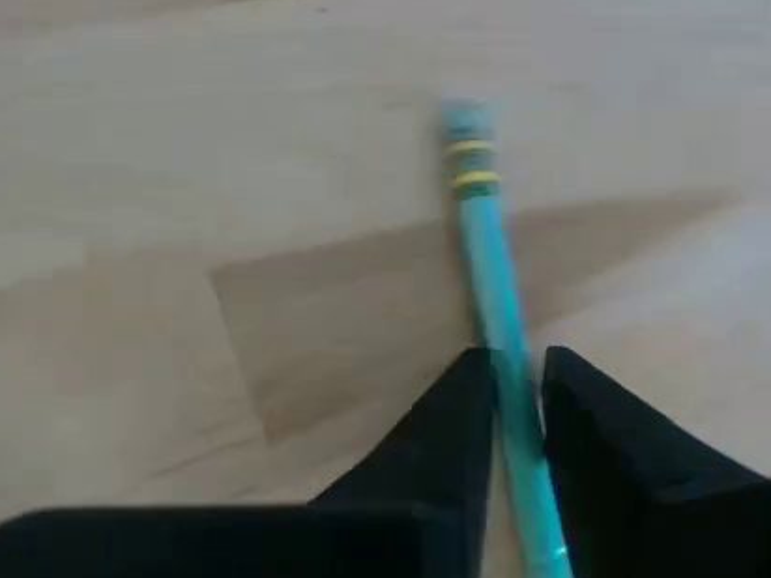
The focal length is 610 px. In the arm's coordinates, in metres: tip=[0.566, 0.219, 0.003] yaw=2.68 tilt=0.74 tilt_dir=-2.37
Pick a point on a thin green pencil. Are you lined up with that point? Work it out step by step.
Thin green pencil: pixel (483, 232)
Going straight down, the gripper lands at: (509, 373)
Offset right in the picture: about -0.012 m
Offset up in the picture: about 0.017 m
Picture right, in the arm's axes = (cos(yaw), sin(yaw)) = (cos(2.68), sin(2.68)) = (-0.895, 0.445)
Picture up, in the arm's axes = (-sin(yaw), cos(yaw)) = (-0.445, -0.895)
Move = offset right * picture right + offset up * picture up = -0.012 * (-0.895, 0.445) + 0.017 * (-0.445, -0.895) = (0.003, -0.021) m
Goal = tip + move = (0.566, 0.219) + (0.003, -0.021) = (0.569, 0.198) m
Distance to move = sqrt(0.003^2 + (-0.021)^2) = 0.021 m
Lined up (within 0.02 m)? 0.021 >= 0.02, so no
